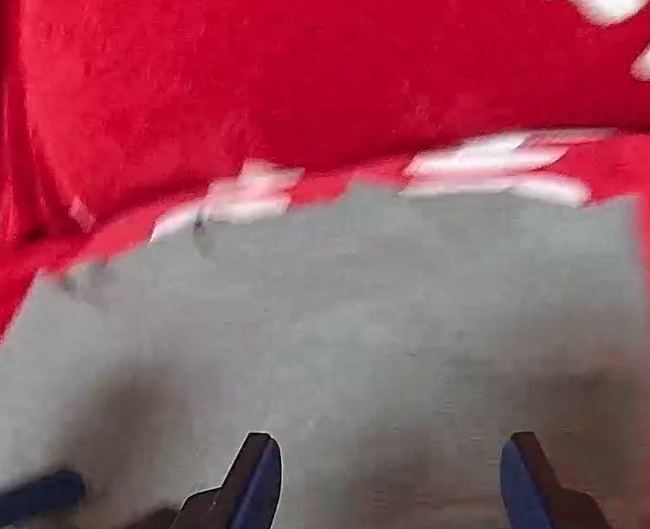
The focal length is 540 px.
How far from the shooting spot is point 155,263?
1.203ft

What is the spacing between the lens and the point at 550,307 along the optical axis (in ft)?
0.68

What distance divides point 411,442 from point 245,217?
0.24m

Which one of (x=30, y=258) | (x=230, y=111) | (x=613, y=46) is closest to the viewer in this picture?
(x=613, y=46)

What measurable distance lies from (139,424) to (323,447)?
0.354ft

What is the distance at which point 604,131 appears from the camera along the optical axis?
31.4cm

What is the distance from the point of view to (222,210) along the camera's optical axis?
405 millimetres

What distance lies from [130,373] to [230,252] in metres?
0.10

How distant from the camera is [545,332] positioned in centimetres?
19.8

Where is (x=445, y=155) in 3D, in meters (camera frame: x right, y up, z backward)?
(0.082, 0.076, -0.356)

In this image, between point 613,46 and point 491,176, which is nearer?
point 613,46

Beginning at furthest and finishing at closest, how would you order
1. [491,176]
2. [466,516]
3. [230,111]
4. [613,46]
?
[230,111]
[491,176]
[613,46]
[466,516]

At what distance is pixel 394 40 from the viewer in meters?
0.30

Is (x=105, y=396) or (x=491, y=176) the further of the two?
(x=491, y=176)

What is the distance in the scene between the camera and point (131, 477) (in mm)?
228

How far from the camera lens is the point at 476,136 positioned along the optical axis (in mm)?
348

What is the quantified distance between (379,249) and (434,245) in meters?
0.03

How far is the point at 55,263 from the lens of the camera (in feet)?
1.80

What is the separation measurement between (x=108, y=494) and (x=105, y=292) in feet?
0.57

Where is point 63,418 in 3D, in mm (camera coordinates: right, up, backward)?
(-156, -86, -278)

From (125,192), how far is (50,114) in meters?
0.11

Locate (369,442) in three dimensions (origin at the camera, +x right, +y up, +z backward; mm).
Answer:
(16, -67, -194)

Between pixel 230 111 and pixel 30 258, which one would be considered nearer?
pixel 230 111
